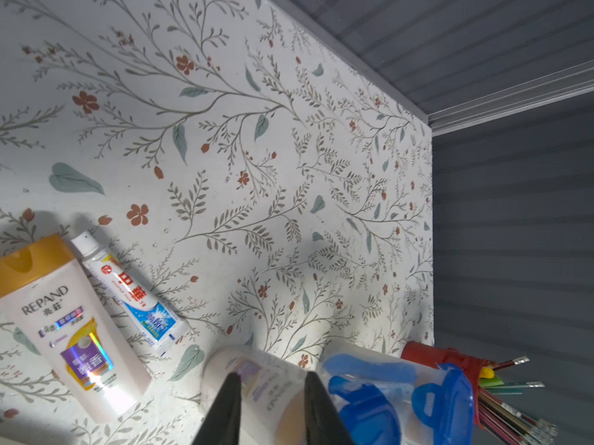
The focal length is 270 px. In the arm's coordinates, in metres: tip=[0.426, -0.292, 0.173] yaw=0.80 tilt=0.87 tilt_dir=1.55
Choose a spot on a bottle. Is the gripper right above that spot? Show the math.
Bottle: at (272, 392)
Spot straight below the gripper: (147, 317)
Error right in the image ≈ 0.059 m
Error up in the image ≈ -0.043 m
Image right, in the arm's axes = (cos(yaw), sin(yaw)) = (cos(0.80), sin(0.80)) = (0.697, 0.717)
Image up, in the arm's axes = (-sin(yaw), cos(yaw)) = (-0.717, 0.697)
Move = error right × image right + error up × image up = 0.059 × (0.697, 0.717) + (-0.043) × (-0.717, 0.697) = (0.072, 0.012) m
Target = tip + move = (0.426, -0.292) + (0.072, 0.012) = (0.498, -0.280) m
Distance to move = √(0.072² + 0.012²) = 0.073 m
Lined up (within 0.02 m)? 0.073 ≥ 0.02, so no
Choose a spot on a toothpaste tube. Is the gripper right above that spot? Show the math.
Toothpaste tube: at (133, 296)
Spot straight below the gripper: (147, 317)
Error right in the image ≈ -0.011 m
Error up in the image ≈ 0.016 m
Image right, in the arm's axes = (cos(yaw), sin(yaw)) = (cos(0.80), sin(0.80)) = (0.697, 0.717)
Image up, in the arm's axes = (-sin(yaw), cos(yaw)) = (-0.717, 0.697)
Move = error right × image right + error up × image up = -0.011 × (0.697, 0.717) + 0.016 × (-0.717, 0.697) = (-0.019, 0.003) m
Target = tip + move = (0.426, -0.292) + (-0.019, 0.003) = (0.407, -0.289) m
Distance to move = √((-0.019)² + 0.003²) = 0.019 m
Lined up (within 0.02 m)? 0.019 < 0.02, so yes
